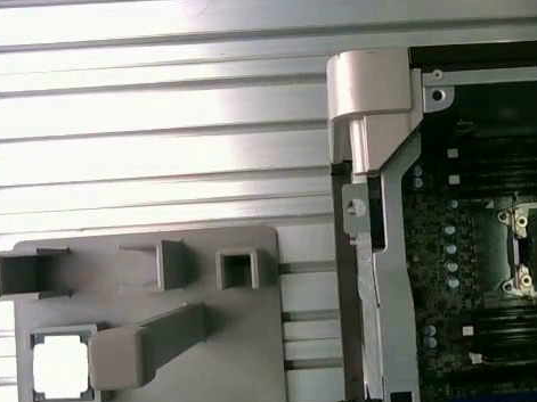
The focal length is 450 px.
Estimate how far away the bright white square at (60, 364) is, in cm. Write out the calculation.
Physical size ≈ 5.0 cm
Opposite edges: (60, 335), (60, 399)
Size in pixels = 399 - 335 = 64 px
Depth = focal length * physical size / size in pixels = 450 * 5.0 / 64 = 35.2 cm
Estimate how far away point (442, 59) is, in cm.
20.8
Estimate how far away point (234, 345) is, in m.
0.37
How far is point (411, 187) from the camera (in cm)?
35.7
